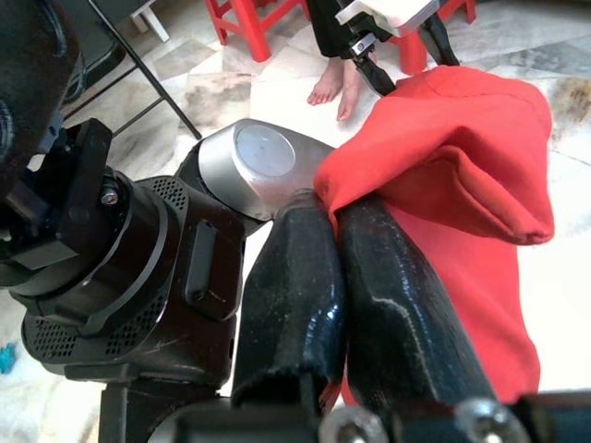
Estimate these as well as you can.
Determine whether the spot at 479,47 is positioned at a distance of less than 20 in from the camera.
=> no
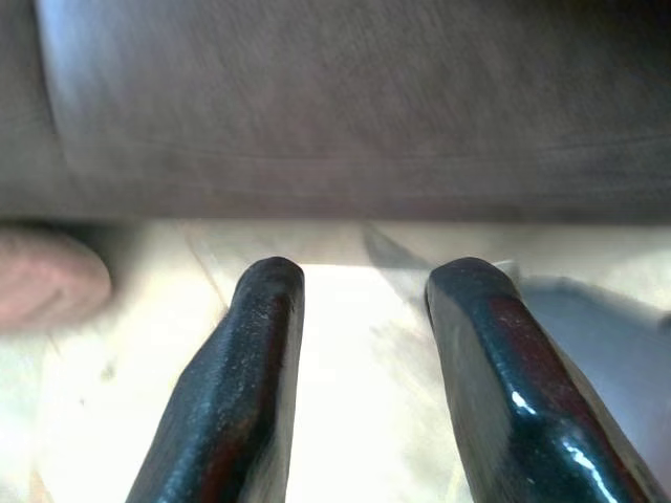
Determine whether the spot at 116,419 is positioned at a distance of less than 10 in from the camera.
=> no
